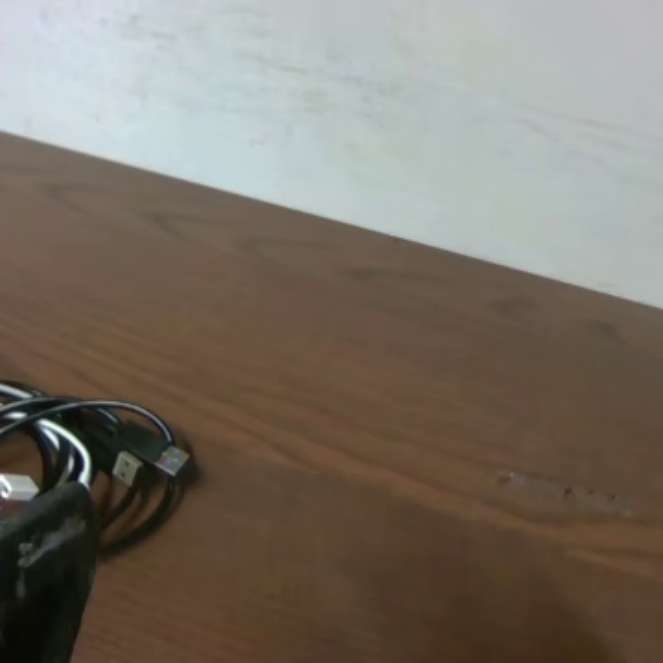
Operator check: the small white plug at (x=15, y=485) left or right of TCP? Left
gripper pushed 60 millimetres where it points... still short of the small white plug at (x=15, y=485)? Yes
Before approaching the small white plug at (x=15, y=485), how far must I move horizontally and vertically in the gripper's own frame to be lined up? Left by 165 millimetres, then down by 102 millimetres
